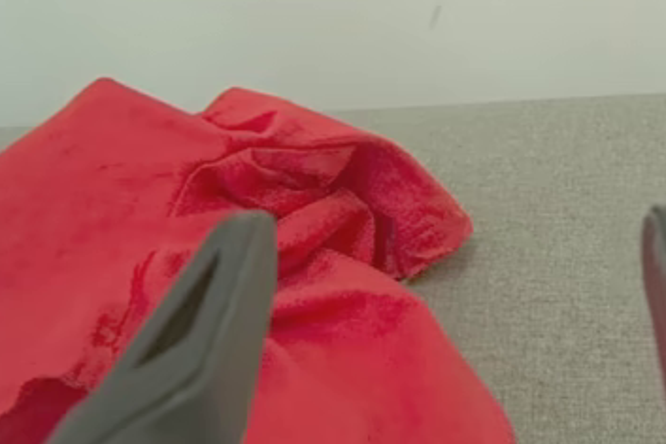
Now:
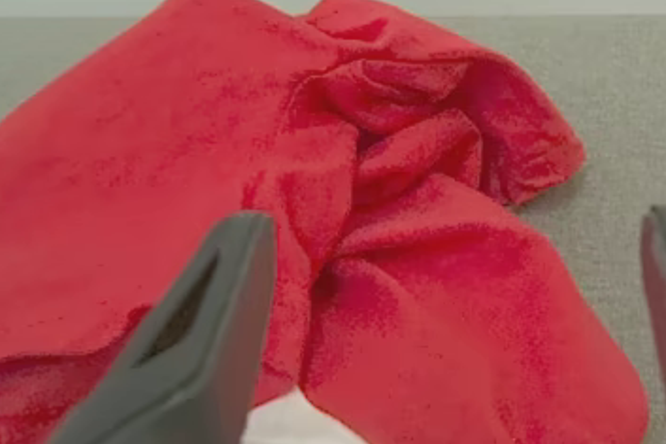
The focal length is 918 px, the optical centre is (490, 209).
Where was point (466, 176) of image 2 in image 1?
[358, 251]
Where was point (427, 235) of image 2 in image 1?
[310, 303]
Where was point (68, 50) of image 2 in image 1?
out of view
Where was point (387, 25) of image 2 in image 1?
[276, 116]
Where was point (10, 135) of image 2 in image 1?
out of view
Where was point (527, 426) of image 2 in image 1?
out of view
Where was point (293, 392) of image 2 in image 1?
out of view
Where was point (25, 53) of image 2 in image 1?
out of view
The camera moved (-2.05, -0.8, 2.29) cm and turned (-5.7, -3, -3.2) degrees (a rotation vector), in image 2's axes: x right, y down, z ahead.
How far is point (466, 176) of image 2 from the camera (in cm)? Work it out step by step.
Same point in image 1: (358, 251)
Lens distortion: small
With the camera's turn undone = (358, 251) rotated by (5.7, 3, 3.2) degrees = (407, 154)
Disparity in x = 407 - 466 = -59 px
Pixels from centre = 407 - 490 = -83 px
Depth = (focal length * move right - pixels from centre * move ahead) / disparity = (918 * (-2.05) - (-83) * 2.29) / (-59) = (-1881.9 - (-190.07)) / (-59) = -1691.83 / (-59) = 28.7 cm
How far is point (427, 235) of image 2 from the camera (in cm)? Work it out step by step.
Same point in image 1: (310, 303)
Lens distortion: small
With the camera's turn undone = (310, 303) rotated by (5.7, 3, 3.2) degrees = (358, 202)
Disparity in x = 358 - 427 = -69 px
Pixels from centre = 358 - 490 = -132 px
Depth = (focal length * move right - pixels from centre * move ahead) / disparity = (918 * (-2.05) - (-132) * 2.29) / (-69) = (-1881.9 - (-302.28)) / (-69) = -1579.62 / (-69) = 22.9 cm
